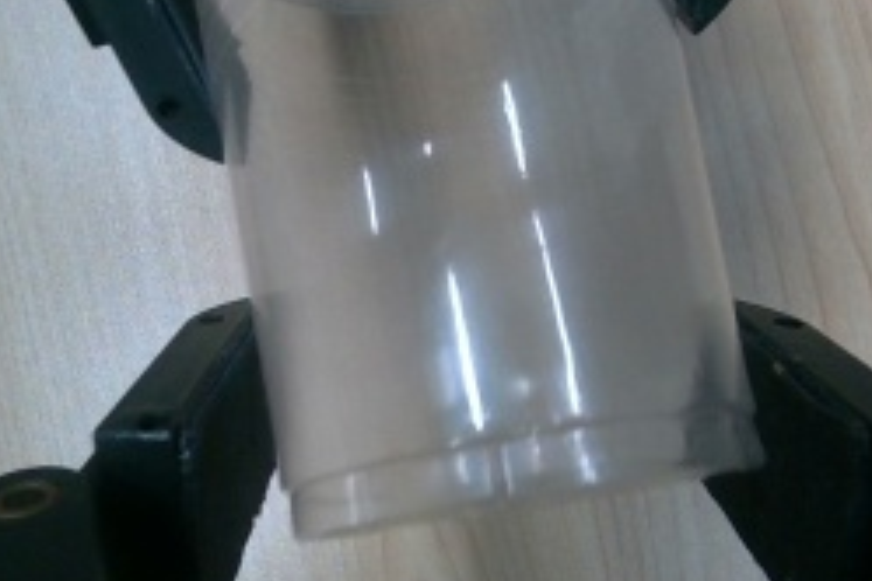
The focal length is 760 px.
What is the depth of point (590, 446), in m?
0.070
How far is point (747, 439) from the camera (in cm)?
7.9
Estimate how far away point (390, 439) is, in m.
0.089
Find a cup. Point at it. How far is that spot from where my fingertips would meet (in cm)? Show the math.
Where the fingertips would meet: at (472, 362), depth ≈ 11.2 cm
Cup: at (443, 36), depth ≈ 7.4 cm
Forward = object depth - fingertip depth = 7.4 - 11.2 = -3.8 cm
Right of the fingertips ≈ -0.6 cm
Down from the fingertips ≈ -3.4 cm
Total distance = √(forward² + right² + down²) = √((-3.8)² + (-0.6)² + (-3.4)²) = 5.1 cm
